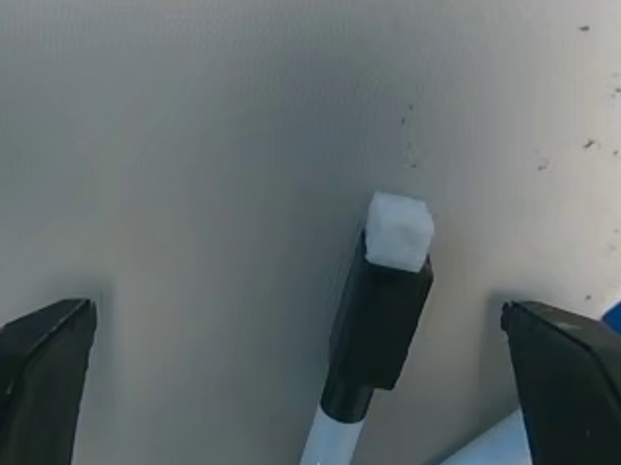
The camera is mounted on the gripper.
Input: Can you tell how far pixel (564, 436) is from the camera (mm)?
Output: Roughly 107 mm from the viewpoint.
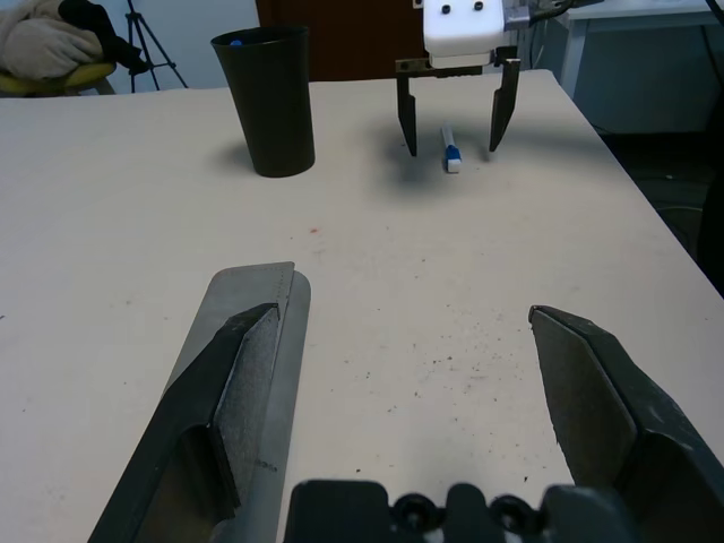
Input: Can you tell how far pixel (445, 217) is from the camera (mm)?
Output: Roughly 323 mm from the viewpoint.
